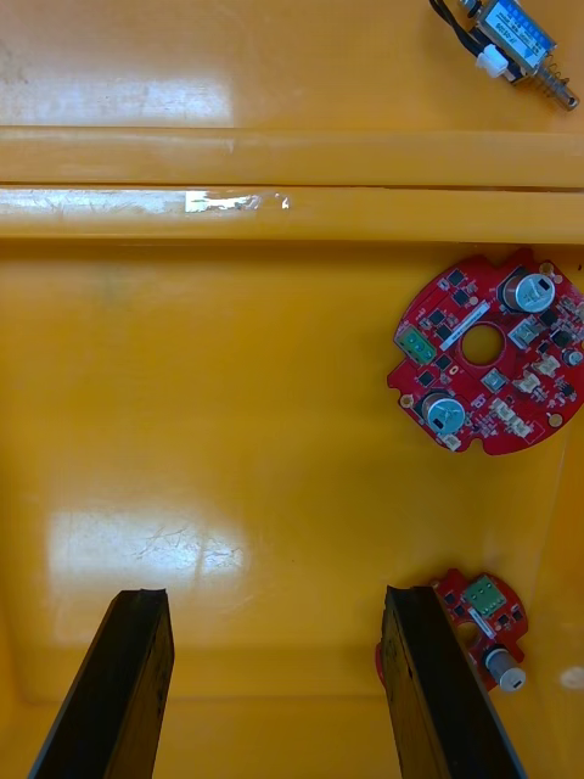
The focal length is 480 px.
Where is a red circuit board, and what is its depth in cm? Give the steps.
Location: (538, 391)
Opposite edges: (485, 258), (485, 449)
Size in the image = 449 - 258 = 191 px
Actual size ≈ 8.8 cm
Distance = focal length * actual size / size in the image = 480 * 8.8 / 191 = 22.1 cm
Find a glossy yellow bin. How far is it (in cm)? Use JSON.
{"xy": [206, 274], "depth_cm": 21.2}
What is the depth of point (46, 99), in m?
0.19
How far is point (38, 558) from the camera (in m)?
0.26
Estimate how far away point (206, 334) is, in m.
0.22
